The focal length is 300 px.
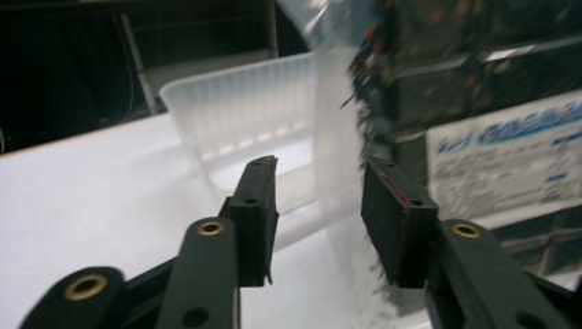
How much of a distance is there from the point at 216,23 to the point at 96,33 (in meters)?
0.578

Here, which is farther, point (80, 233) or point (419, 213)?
point (80, 233)

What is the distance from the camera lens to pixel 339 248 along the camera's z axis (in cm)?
23.8

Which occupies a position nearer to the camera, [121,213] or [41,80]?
[121,213]

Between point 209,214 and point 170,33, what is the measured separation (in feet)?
4.934

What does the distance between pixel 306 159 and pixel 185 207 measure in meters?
0.138

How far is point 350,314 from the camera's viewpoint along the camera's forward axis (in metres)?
0.195

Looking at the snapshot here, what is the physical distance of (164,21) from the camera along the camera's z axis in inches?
56.99

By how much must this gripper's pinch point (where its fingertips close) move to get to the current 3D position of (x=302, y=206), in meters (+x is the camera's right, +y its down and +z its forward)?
(0.001, 0.031, 0.161)

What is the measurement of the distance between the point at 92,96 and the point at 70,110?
5.56 inches

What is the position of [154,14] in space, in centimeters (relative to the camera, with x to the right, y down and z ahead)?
(-65.3, -71.9, 141.1)

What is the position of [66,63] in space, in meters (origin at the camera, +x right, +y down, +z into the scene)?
(-0.992, -0.447, 1.304)

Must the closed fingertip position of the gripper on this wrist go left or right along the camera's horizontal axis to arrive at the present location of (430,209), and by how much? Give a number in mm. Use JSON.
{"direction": "right", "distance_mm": 25}

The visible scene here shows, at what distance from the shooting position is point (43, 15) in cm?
78.3

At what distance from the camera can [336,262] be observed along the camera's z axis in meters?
0.228

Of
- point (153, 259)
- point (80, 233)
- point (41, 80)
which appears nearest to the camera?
point (153, 259)

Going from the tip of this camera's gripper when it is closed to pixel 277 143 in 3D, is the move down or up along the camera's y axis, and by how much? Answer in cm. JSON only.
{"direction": "up", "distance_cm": 3.4}

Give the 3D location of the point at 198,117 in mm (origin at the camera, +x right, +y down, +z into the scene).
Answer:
(-98, -51, 316)

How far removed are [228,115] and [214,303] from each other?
30.2 cm

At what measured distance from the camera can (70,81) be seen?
53.34 inches

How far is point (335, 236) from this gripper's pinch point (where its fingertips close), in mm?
147

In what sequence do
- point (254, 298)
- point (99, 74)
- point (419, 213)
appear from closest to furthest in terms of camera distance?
point (419, 213)
point (254, 298)
point (99, 74)

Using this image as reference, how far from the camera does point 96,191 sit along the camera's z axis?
302 millimetres

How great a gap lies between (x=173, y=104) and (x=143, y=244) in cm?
13.3

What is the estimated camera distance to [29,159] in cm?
35.1

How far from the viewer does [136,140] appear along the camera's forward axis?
382mm
